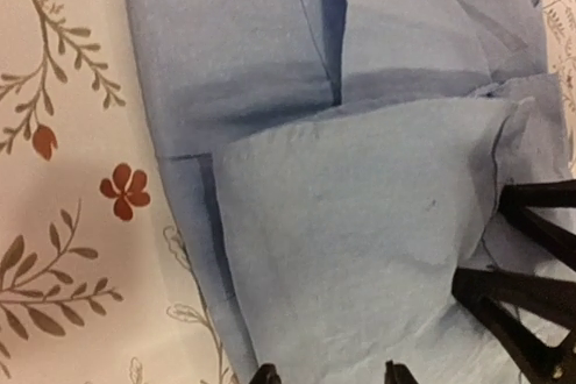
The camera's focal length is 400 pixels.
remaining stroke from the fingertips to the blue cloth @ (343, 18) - 102 mm
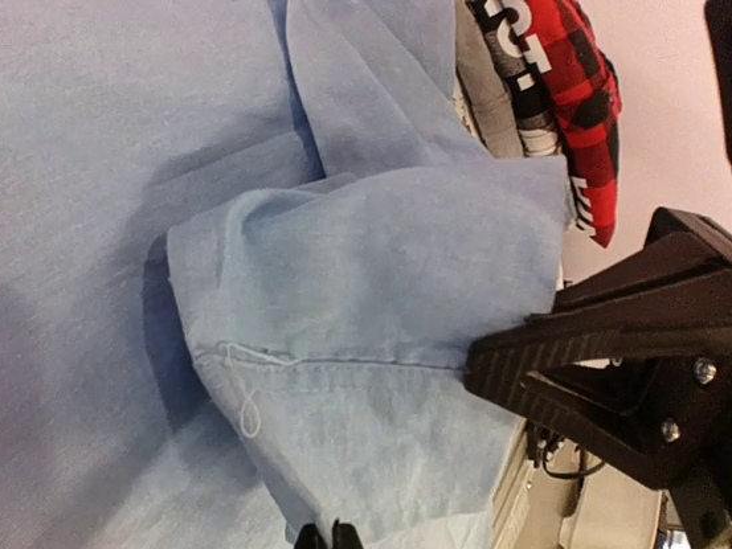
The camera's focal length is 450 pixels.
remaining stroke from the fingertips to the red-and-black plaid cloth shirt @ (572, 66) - 265 mm
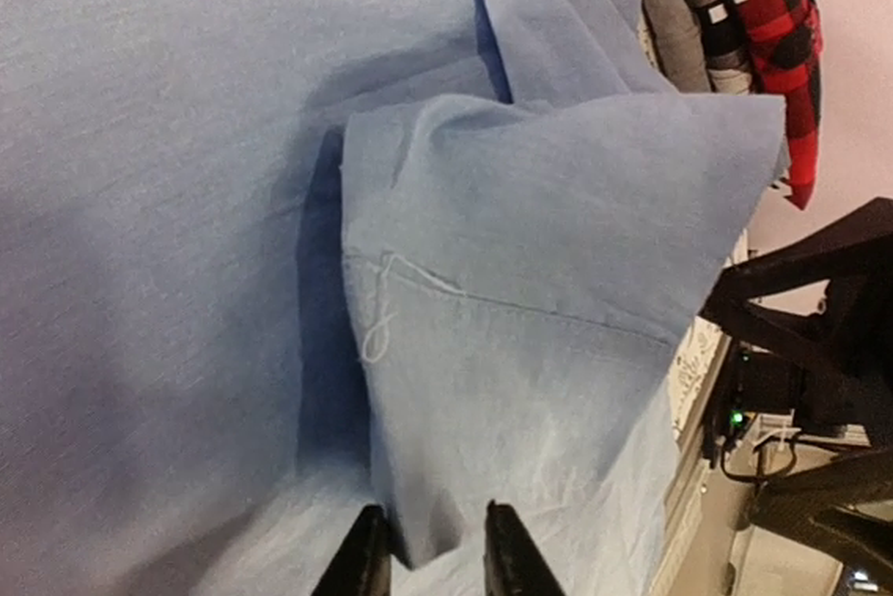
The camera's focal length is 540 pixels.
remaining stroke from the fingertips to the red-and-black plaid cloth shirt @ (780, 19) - 259 mm
